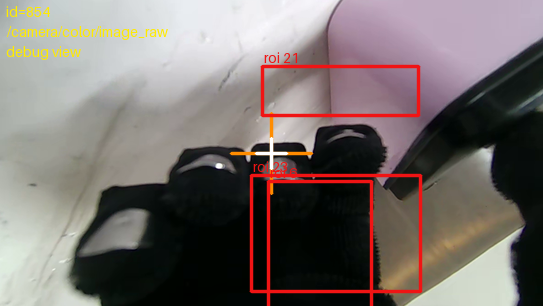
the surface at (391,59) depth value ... 0.09 meters
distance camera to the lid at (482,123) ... 0.08 meters
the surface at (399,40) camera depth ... 0.08 meters
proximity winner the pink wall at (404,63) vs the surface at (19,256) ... the pink wall at (404,63)
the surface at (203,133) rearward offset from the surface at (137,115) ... 0.03 meters
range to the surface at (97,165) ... 0.10 meters
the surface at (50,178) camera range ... 0.10 meters
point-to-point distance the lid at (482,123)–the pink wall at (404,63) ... 0.03 meters
